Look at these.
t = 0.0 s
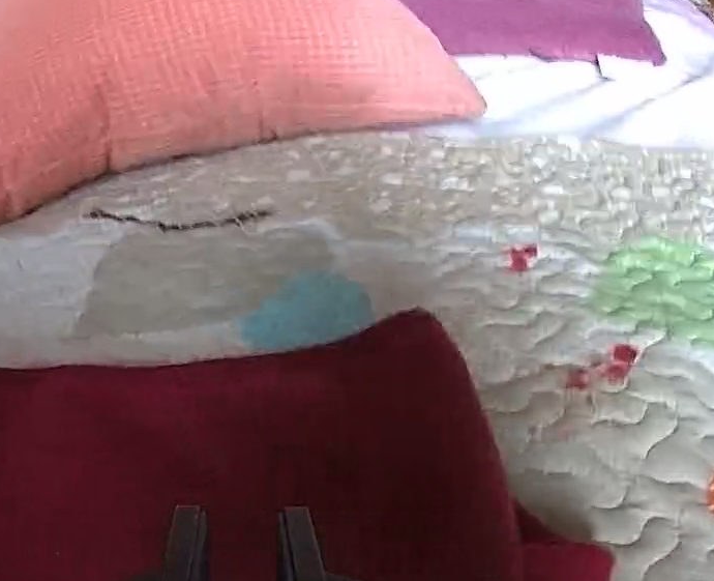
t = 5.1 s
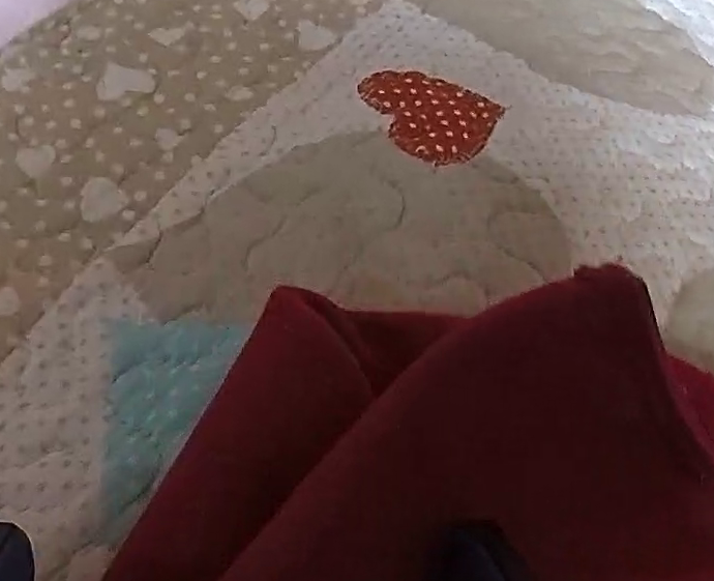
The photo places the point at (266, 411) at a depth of 11.6 cm.
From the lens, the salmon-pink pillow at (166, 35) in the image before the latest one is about 35.7 cm away.
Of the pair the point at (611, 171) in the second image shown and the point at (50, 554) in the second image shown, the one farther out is the point at (611, 171) in the second image shown.
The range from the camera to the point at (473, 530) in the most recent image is 9.7 cm.
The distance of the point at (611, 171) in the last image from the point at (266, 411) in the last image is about 14.0 cm.
